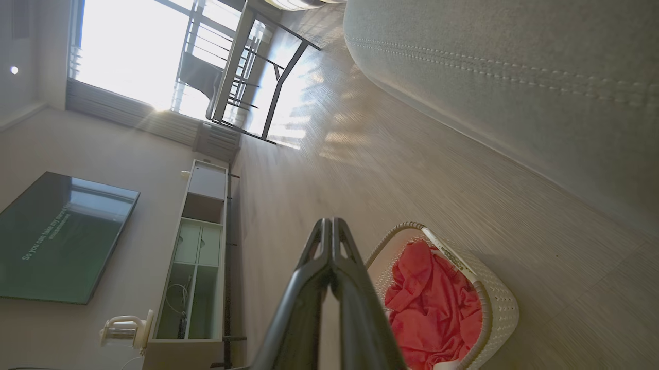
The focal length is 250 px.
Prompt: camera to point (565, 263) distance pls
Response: 35.4 cm

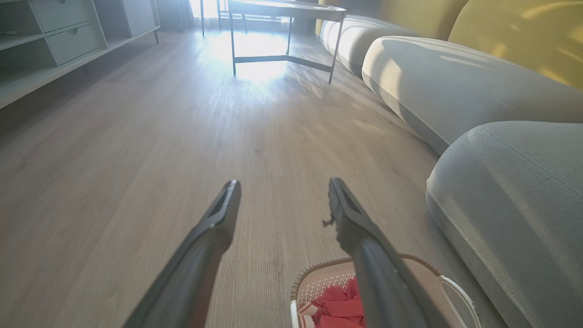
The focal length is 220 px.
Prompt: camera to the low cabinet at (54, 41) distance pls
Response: 100.2 cm

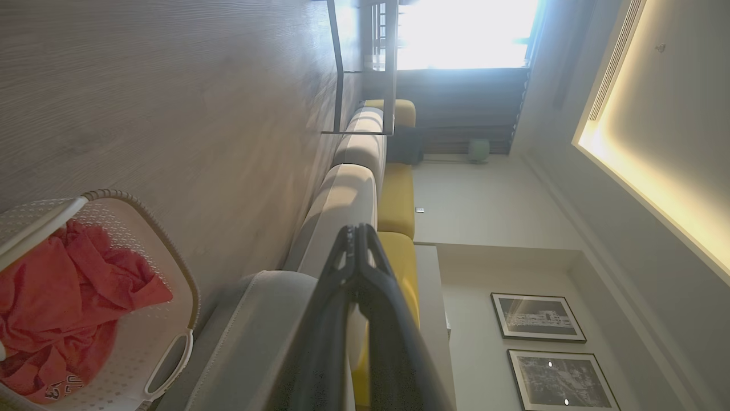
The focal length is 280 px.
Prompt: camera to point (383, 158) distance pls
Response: 253.2 cm

